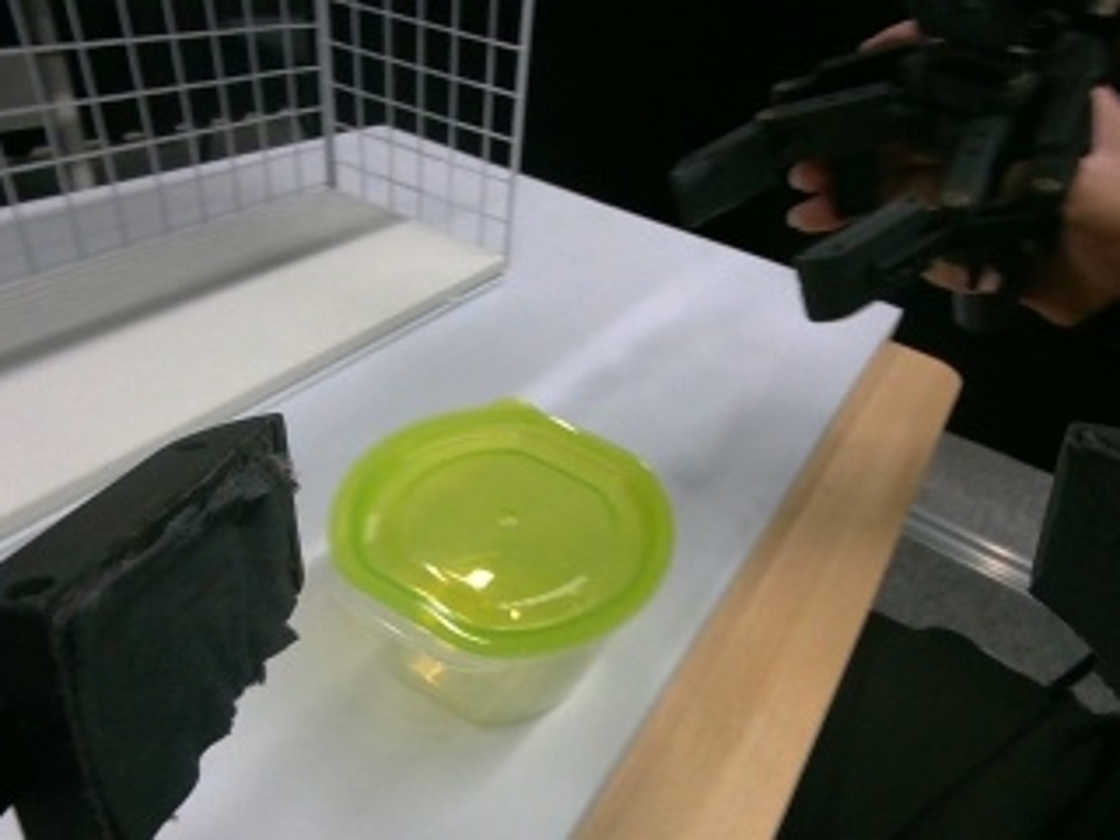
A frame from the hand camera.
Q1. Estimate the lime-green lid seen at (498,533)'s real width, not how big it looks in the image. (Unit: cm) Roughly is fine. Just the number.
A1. 10

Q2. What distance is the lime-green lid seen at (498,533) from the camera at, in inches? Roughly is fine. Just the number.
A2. 9

